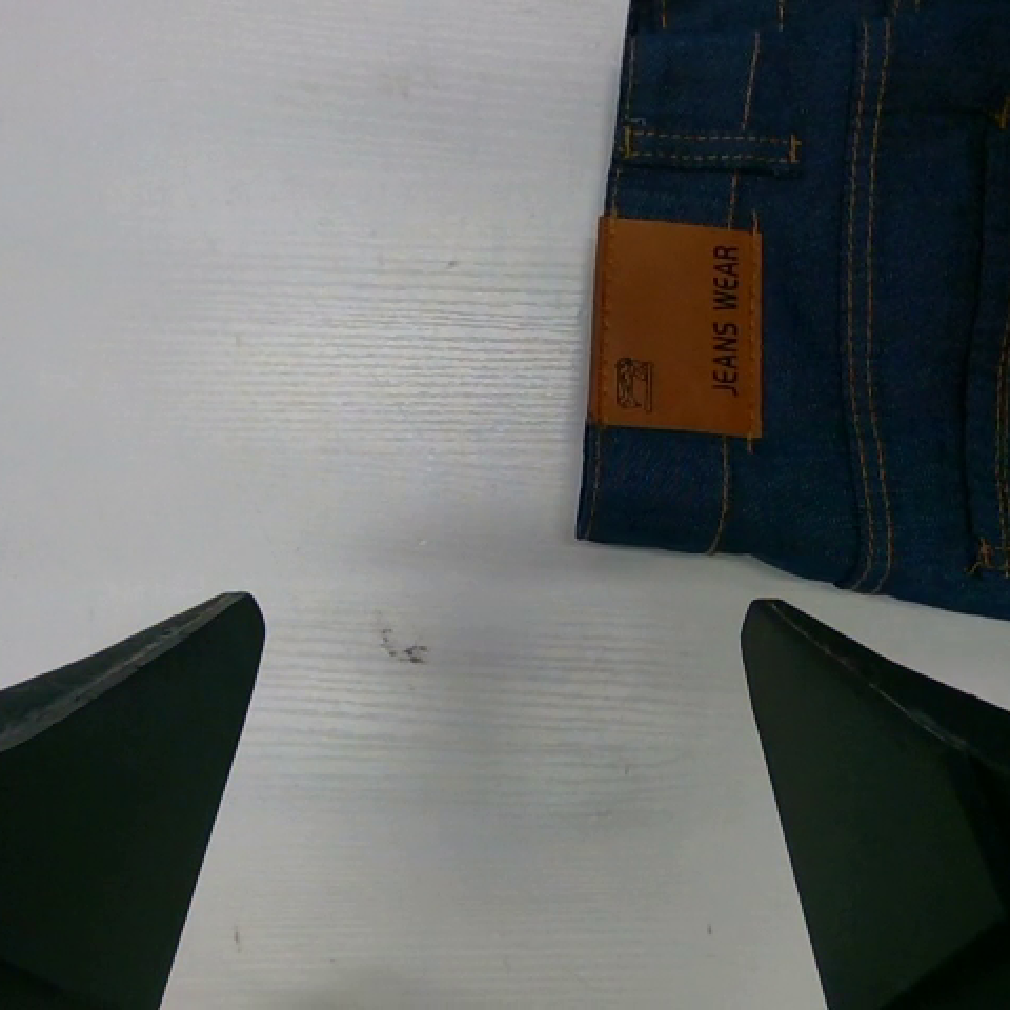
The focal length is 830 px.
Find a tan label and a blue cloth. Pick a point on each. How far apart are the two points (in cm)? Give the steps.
Tan label: pixel (678, 285), depth ~ 25.4 cm
Blue cloth: pixel (983, 215), depth ~ 26.6 cm
Offset across the image ~ 10.6 cm
Depth offset = 26.6 - 25.4 = 1.2 cm
Straight-line distance = sqrt(offset across the image**2 + depth offset**2) = sqrt(10.6**2 + 1.2**2) = 10.7 cm
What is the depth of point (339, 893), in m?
0.281
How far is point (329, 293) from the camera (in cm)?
26.9
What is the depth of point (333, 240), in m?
0.268
